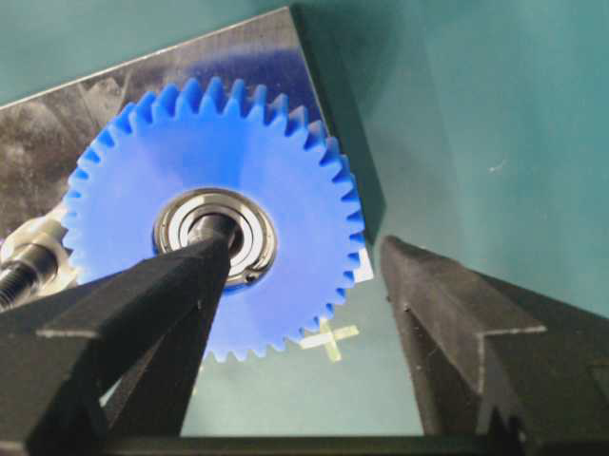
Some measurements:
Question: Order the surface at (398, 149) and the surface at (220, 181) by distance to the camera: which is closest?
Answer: The surface at (220, 181)

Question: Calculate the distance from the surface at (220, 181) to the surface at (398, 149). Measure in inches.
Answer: ~3.7 inches

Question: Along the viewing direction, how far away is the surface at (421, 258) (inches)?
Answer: ~5.1 inches

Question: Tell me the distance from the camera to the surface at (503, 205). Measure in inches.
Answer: ~9.5 inches

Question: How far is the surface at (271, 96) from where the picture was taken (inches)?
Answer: ~8.1 inches

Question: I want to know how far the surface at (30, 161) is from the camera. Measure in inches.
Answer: ~8.7 inches

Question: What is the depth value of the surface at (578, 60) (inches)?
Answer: ~8.5 inches

